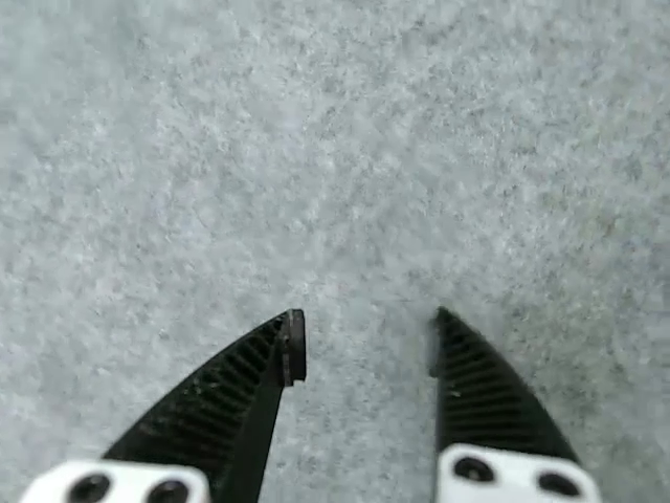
Comparing how far the spot at (157,319) and the spot at (505,373) are from the camera, the farther is the spot at (157,319).
Straight-line distance, the spot at (329,189) to the spot at (531,336): 102 mm.
The camera's distance to the spot at (513,68) comes out to 204 mm.
The spot at (333,22) sits 205 mm from the camera.
The spot at (531,336) is at a depth of 193 mm.
